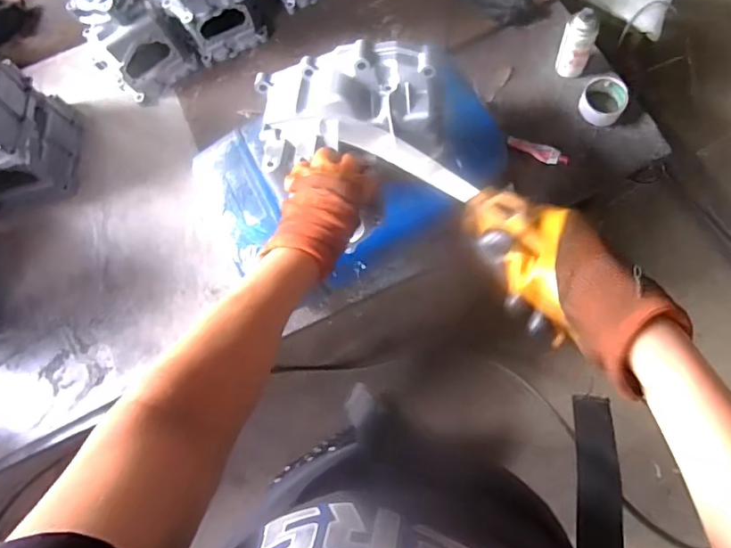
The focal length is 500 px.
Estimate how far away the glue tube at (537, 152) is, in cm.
98.6
